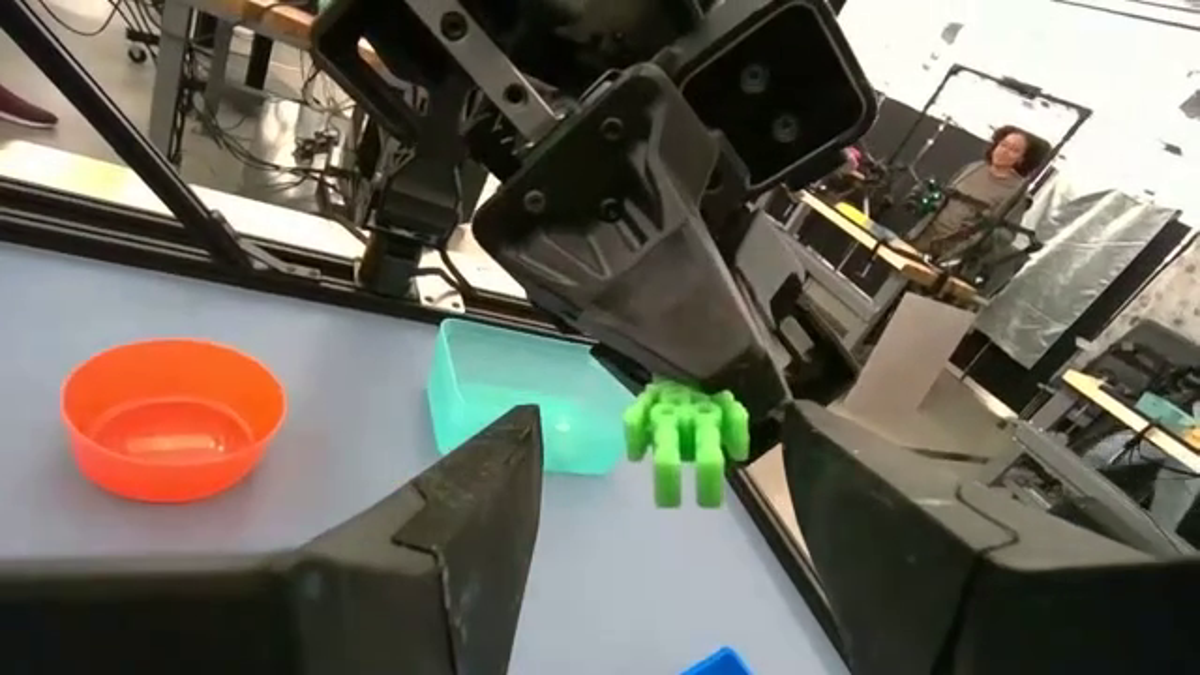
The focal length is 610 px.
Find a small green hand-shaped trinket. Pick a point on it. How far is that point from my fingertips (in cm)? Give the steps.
Where the fingertips would meet: at (657, 439), depth ≈ 10.9 cm
Small green hand-shaped trinket: at (685, 426), depth ≈ 11.1 cm
Ahead = object depth − fingertip depth = 11.1 − 10.9 = 0.2 cm
Right of the fingertips ≈ 0.5 cm
Down from the fingertips ≈ -0.2 cm
Total distance = √(ahead² + right² + down²) = √(0.2² + 0.5² + (-0.2)²) = 0.6 cm
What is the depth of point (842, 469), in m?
0.083
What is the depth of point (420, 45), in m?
0.151
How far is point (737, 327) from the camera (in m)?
0.121
